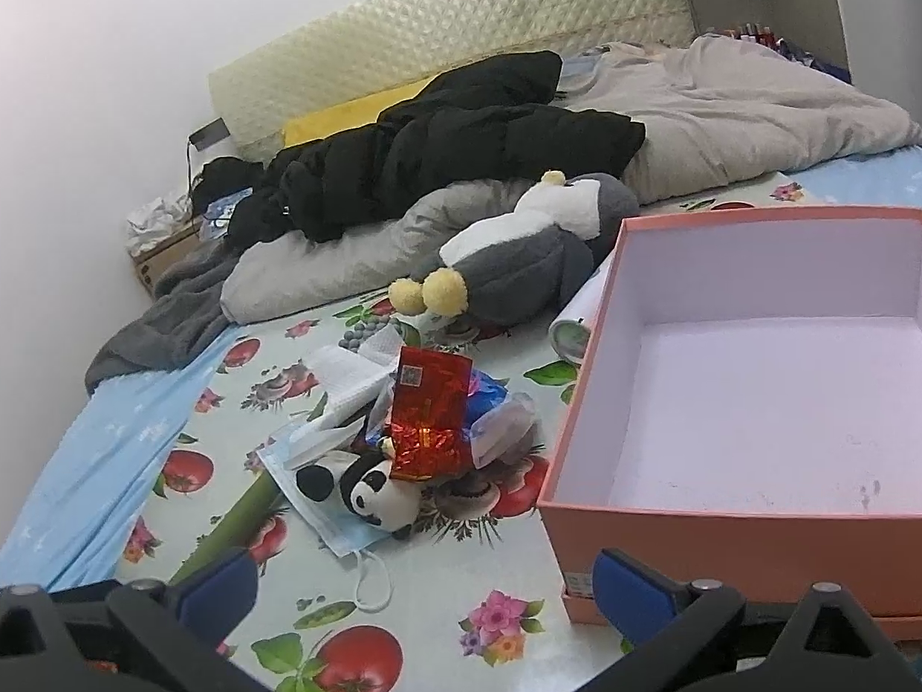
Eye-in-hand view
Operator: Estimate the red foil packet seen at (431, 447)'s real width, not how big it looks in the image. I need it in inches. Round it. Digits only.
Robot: 2
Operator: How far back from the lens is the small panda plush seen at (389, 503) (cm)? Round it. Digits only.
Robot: 42
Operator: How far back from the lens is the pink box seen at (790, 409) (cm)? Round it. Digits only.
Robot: 38
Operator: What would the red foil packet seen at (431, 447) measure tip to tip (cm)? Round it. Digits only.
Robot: 9
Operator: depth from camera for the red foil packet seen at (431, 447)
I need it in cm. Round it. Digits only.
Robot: 41
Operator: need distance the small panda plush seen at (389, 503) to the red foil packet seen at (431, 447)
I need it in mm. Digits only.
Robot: 55
